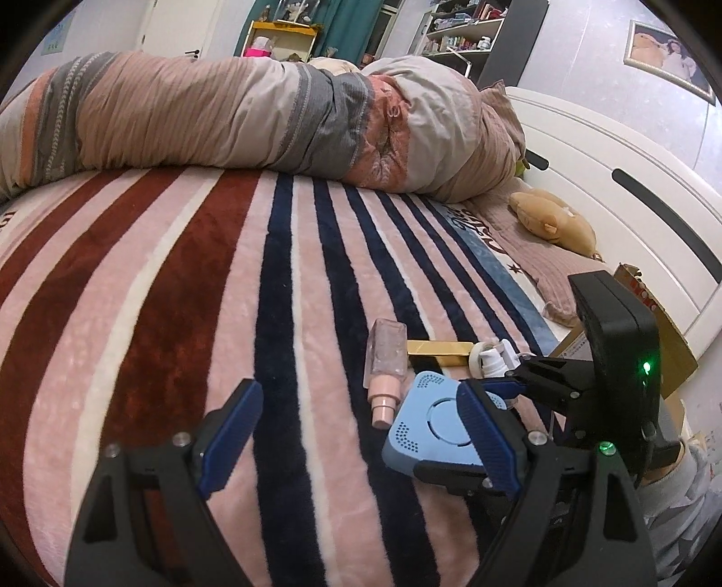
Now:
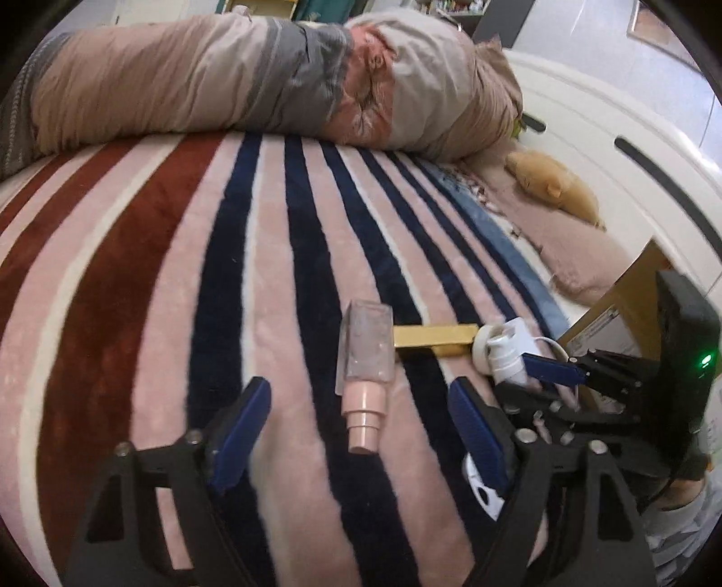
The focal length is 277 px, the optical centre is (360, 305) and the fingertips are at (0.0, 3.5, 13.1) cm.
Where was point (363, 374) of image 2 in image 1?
[384, 369]
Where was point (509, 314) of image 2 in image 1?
[503, 337]
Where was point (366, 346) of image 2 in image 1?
[387, 352]
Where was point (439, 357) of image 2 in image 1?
[442, 365]
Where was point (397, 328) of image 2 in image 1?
[410, 341]
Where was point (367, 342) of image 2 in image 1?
[387, 349]
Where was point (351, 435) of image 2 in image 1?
[375, 412]
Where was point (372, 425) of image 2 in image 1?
[390, 405]
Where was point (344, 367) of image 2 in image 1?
[370, 366]
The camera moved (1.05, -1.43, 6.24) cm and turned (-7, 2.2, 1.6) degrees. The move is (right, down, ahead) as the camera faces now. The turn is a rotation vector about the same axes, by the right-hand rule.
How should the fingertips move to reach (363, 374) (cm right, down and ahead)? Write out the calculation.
Same point in image 1: (384, 369)
Lens distortion: small
With the camera's turn undone = (384, 369) rotated by (7, -2.2, -1.6) degrees = (374, 334)
Parallax in y = 334 - 374 = -40 px
Pixels from centre = 334 - 305 = 29 px
Depth = (focal length * move down - pixels from centre * move ahead) / parallax = (277 * (-1.43) - 29 * 6.24) / (-40) = (-396.11 - 180.96) / (-40) = -577.07 / (-40) = 14.4 cm
Right of the camera = (x - centre x) * depth / focal length = (363 - 360) * 14.4 / 277 = 0.2 cm
Down from the camera = (y - centre y) * depth / focal length = (374 - 305) * 14.4 / 277 = 3.6 cm
Offset = (right, down, depth) - fingertips = (0.2, 3.6, 14.4) - (0.0, 3.5, 13.1) = (0.2, 0.1, 1.3) cm
Between the fingers? maybe
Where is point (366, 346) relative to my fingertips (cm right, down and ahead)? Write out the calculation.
Same point in image 1: (387, 352)
Lens distortion: small
With the camera's turn undone = (387, 352) rotated by (7, -2.2, -1.6) degrees = (377, 317)
Parallax in y = 317 - 346 = -29 px
Pixels from centre = 317 - 305 = 12 px
Depth = (focal length * move down - pixels from centre * move ahead) / parallax = (277 * (-1.43) - 12 * 6.24) / (-29) = (-396.11 - 74.88) / (-29) = -470.99 / (-29) = 16.2 cm
Right of the camera = (x - centre x) * depth / focal length = (366 - 360) * 16.2 / 277 = 0.4 cm
Down from the camera = (y - centre y) * depth / focal length = (346 - 305) * 16.2 / 277 = 2.4 cm
Offset = (right, down, depth) - fingertips = (0.4, 2.4, 16.2) - (0.0, 3.5, 13.1) = (0.4, -1.1, 3.1) cm
Between the fingers? no
